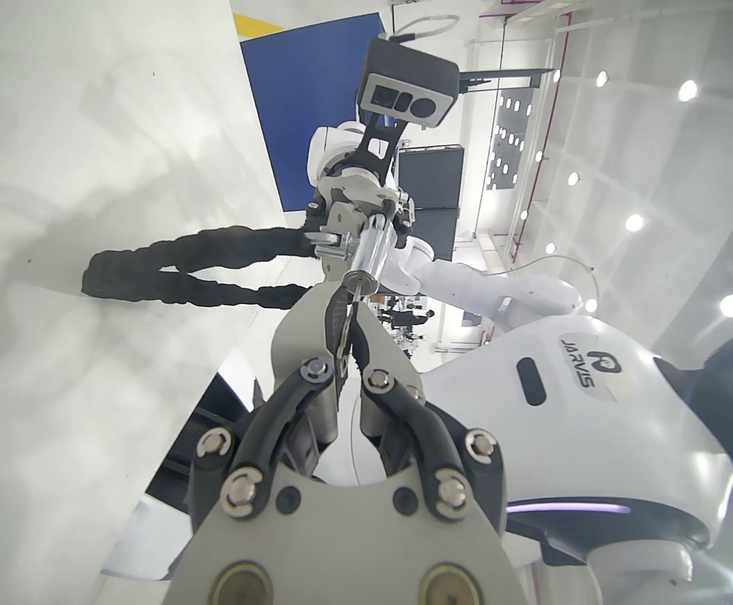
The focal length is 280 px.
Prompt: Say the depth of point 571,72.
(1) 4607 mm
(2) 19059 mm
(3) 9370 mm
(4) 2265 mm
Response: (1) 4607 mm

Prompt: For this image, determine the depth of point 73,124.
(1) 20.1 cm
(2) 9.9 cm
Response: (1) 20.1 cm

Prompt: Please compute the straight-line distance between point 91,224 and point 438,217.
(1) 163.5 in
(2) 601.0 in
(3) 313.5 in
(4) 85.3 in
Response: (1) 163.5 in

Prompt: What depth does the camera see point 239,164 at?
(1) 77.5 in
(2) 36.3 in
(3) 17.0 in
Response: (3) 17.0 in

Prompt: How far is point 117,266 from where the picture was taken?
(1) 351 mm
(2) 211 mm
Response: (2) 211 mm

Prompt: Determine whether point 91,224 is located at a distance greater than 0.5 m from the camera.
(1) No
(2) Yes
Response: (1) No

